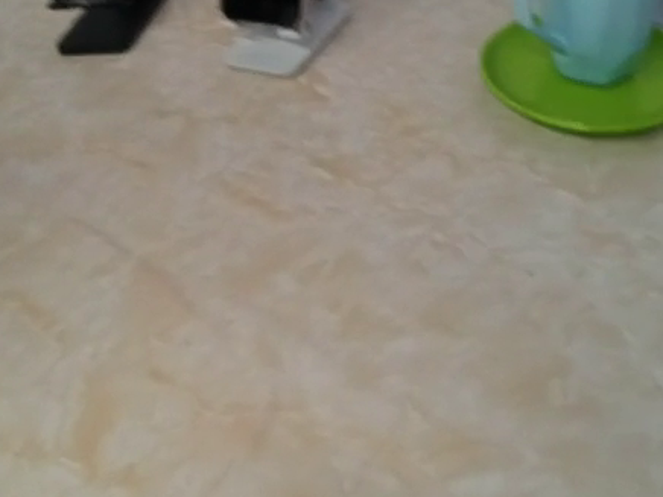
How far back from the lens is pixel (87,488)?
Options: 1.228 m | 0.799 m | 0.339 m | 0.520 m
0.339 m
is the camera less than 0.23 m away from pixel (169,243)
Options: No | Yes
No
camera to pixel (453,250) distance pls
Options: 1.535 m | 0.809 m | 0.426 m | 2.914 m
0.426 m
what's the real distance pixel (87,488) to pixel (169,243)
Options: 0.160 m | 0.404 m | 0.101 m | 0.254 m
0.160 m
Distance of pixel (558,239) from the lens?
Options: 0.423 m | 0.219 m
0.423 m
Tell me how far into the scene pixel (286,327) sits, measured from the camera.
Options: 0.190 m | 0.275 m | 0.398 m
0.398 m
